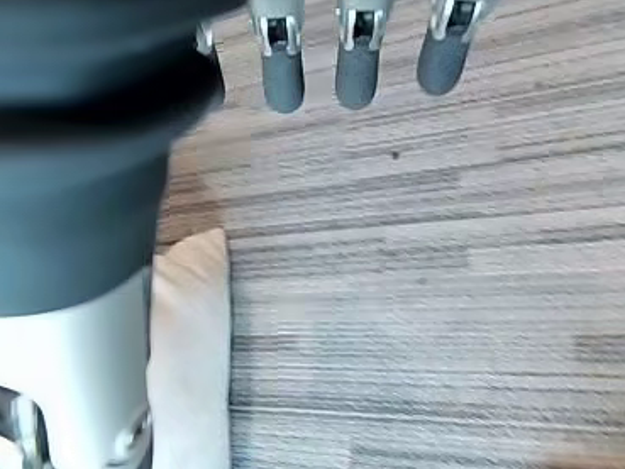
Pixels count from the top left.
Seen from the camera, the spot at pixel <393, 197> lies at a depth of 69 centimeters.
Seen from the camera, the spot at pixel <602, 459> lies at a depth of 58 centimeters.
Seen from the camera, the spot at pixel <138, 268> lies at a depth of 7 centimeters.
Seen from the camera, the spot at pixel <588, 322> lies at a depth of 60 centimeters.
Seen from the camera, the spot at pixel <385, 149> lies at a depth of 71 centimeters.
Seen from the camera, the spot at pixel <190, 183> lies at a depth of 80 centimeters.
